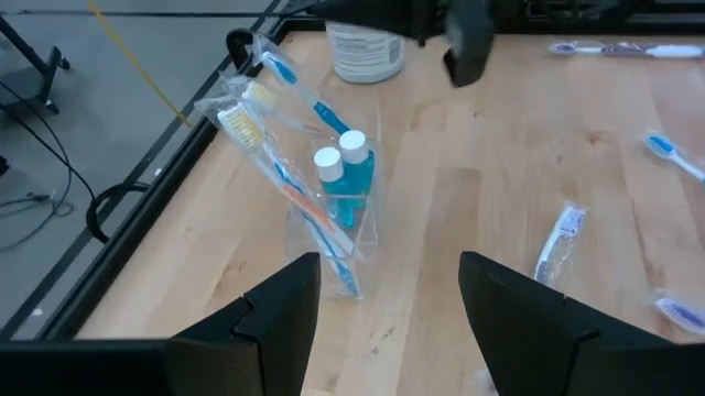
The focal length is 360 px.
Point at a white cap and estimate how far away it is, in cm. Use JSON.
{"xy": [326, 158], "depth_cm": 29.6}
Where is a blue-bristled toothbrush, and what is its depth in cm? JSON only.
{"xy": [659, 143], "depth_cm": 36.4}
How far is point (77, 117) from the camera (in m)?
2.072
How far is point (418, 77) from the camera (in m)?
0.500
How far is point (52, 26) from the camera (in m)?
2.893
